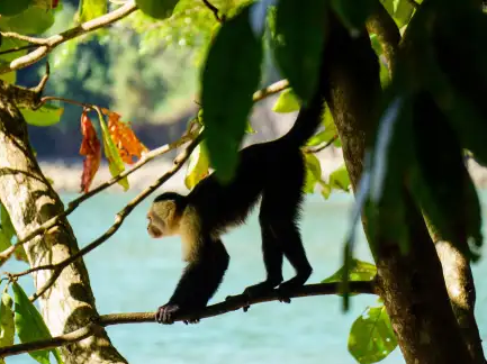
Depth reading at the monkey at x=234, y=209? Report lengths in m.
Answer: Approx. 2.14 m
